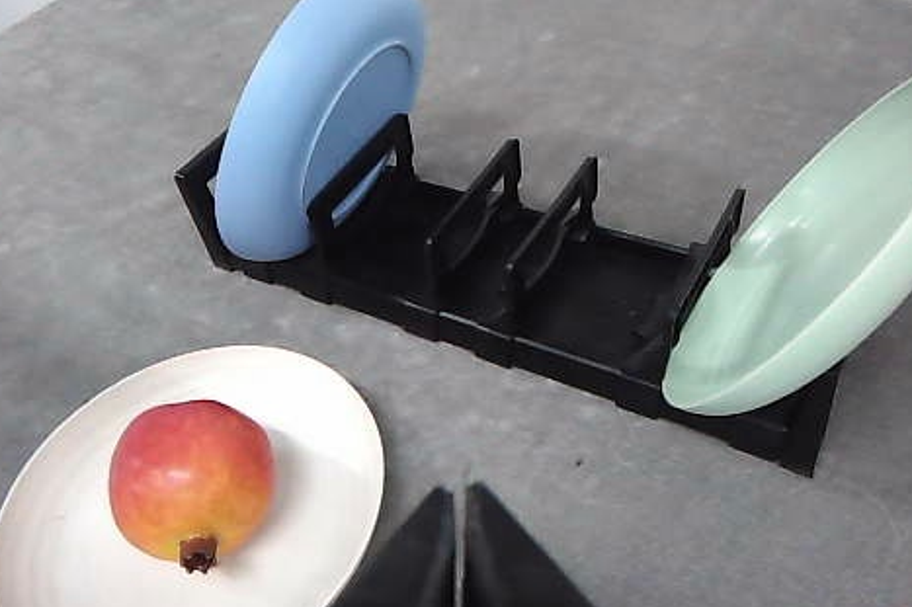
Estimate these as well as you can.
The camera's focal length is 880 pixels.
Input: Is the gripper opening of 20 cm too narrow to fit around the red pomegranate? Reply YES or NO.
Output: NO
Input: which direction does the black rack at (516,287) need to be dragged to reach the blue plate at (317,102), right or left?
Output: left
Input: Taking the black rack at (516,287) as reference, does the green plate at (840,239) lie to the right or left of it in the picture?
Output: right
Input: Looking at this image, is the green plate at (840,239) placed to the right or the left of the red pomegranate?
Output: right
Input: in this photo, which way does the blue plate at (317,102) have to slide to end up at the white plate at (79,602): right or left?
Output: left
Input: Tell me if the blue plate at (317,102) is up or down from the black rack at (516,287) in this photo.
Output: up
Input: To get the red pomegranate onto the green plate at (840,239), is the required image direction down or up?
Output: up
